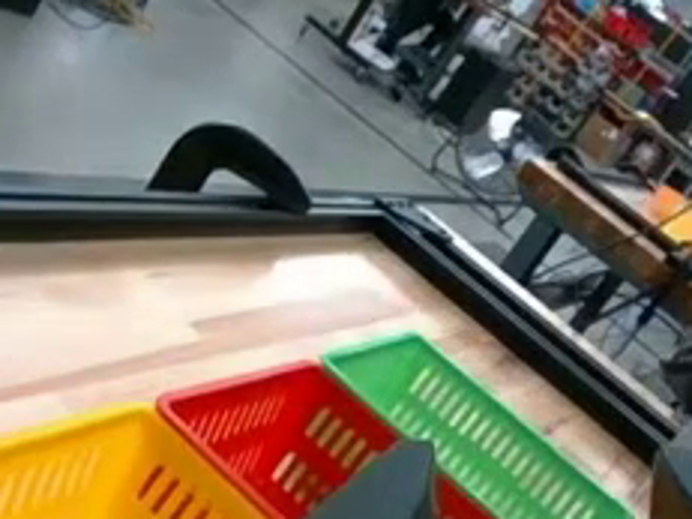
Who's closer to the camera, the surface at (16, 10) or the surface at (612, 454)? The surface at (612, 454), I think.
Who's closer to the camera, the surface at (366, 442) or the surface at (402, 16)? The surface at (366, 442), I think.
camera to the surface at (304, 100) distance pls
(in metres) It's roughly 4.74 m from the lens.
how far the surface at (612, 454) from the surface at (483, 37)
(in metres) That's roughly 4.20 m.
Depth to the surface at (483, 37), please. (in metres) That's 4.69 m.
